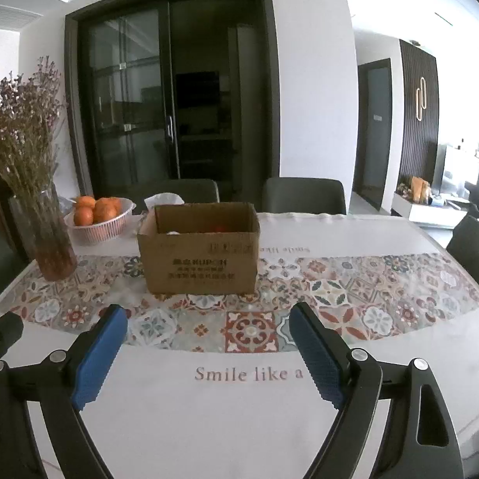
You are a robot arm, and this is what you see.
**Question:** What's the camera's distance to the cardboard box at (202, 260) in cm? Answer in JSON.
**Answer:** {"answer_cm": 45.9}

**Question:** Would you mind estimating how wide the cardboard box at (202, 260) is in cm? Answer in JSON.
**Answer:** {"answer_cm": 22.8}

